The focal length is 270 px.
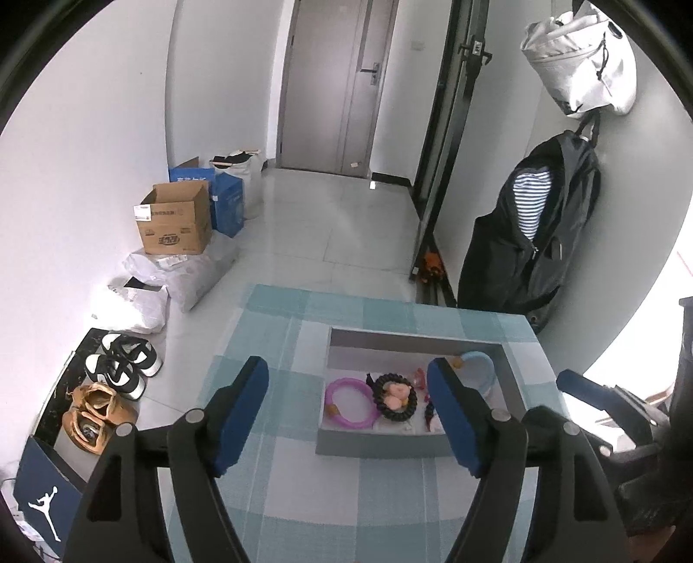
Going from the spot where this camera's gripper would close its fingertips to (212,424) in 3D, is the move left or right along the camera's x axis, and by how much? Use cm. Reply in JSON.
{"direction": "left", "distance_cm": 4.0}

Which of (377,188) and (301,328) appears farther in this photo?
(377,188)

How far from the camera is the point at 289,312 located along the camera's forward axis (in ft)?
1.061

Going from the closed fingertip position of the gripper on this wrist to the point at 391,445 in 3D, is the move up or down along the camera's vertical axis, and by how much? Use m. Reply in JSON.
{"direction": "down", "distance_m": 0.078}

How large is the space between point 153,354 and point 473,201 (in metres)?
1.212

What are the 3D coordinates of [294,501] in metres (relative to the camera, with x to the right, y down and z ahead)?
(-0.041, 0.163, 0.163)

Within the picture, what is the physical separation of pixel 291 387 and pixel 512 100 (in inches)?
38.88

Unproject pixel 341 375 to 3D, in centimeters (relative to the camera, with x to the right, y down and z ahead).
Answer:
(-0.5, 8.1, 26.3)

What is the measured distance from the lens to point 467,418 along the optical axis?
0.072 m

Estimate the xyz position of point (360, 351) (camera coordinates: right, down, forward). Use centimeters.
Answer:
(1.4, 5.4, 25.3)

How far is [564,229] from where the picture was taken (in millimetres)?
328

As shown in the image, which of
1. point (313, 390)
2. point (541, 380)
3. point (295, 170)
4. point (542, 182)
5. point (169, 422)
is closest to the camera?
point (313, 390)

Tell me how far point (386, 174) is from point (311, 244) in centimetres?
137.3

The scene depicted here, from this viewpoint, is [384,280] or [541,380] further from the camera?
[384,280]

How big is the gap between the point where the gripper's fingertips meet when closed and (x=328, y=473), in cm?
12.8

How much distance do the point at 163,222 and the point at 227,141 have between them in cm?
94.4

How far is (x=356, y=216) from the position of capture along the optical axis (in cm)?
157.8

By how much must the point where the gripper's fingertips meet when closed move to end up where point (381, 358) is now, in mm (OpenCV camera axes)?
(36, 27, 127)

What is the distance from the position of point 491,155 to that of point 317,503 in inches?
40.43

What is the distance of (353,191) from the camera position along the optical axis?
6.406 ft

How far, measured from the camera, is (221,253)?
96.0cm

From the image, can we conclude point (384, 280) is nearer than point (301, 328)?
No

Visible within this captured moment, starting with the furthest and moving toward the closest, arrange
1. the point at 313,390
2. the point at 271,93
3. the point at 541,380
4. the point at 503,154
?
1. the point at 271,93
2. the point at 503,154
3. the point at 541,380
4. the point at 313,390

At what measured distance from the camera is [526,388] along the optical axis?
270mm

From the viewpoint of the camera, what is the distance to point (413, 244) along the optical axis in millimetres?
1412

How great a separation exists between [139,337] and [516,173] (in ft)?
3.448
